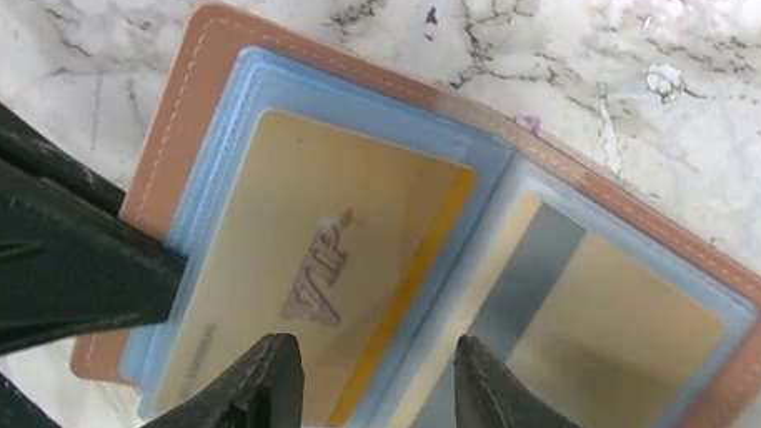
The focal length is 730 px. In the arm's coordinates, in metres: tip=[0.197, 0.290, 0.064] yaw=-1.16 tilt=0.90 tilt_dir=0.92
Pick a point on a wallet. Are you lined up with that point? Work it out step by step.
Wallet: pixel (383, 223)
Where the gripper would land, going straight down: (472, 315)
Gap right in the image ≈ -0.013 m
Gap up in the image ≈ 0.024 m
Image right, in the arm's axes = (cos(yaw), sin(yaw)) = (cos(-1.16), sin(-1.16)) = (0.399, -0.917)
Image up, in the arm's axes = (-sin(yaw), cos(yaw)) = (0.917, 0.399)
Move = gap right · image right + gap up · image up = -0.013 · (0.399, -0.917) + 0.024 · (0.917, 0.399) = (0.017, 0.021) m
New position = tip + move = (0.197, 0.290) + (0.017, 0.021) = (0.214, 0.311) m
Length of the move = √(0.017² + 0.021²) = 0.027 m
Lined up (within 0.02 m)? 0.027 ≥ 0.02, so no
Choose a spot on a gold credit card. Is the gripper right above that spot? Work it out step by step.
Gold credit card: pixel (345, 205)
Where the gripper would land, going straight down: (472, 315)
Gap right in the image ≈ -0.017 m
Gap up in the image ≈ 0.029 m
Image right, in the arm's axes = (cos(yaw), sin(yaw)) = (cos(-1.16), sin(-1.16)) = (0.399, -0.917)
Image up, in the arm's axes = (-sin(yaw), cos(yaw)) = (0.917, 0.399)
Move = gap right · image right + gap up · image up = -0.017 · (0.399, -0.917) + 0.029 · (0.917, 0.399) = (0.020, 0.027) m
New position = tip + move = (0.197, 0.290) + (0.020, 0.027) = (0.217, 0.317) m
Length of the move = √(0.020² + 0.027²) = 0.034 m
Lined up (within 0.02 m)? 0.034 ≥ 0.02, so no
